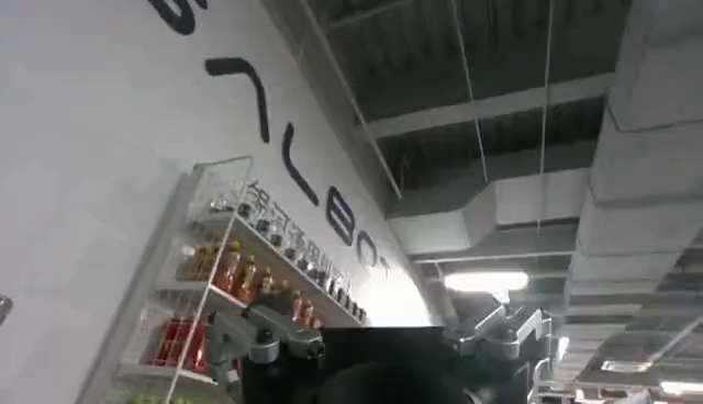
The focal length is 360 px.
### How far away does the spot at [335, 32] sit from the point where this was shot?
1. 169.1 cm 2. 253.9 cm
1

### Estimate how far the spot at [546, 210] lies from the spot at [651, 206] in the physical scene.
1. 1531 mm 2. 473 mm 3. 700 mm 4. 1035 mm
2

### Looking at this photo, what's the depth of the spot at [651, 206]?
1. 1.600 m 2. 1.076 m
1

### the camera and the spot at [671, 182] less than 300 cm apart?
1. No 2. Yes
2

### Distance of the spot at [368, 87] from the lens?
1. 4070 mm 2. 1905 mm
2

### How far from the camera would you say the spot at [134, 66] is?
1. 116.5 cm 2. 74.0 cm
2

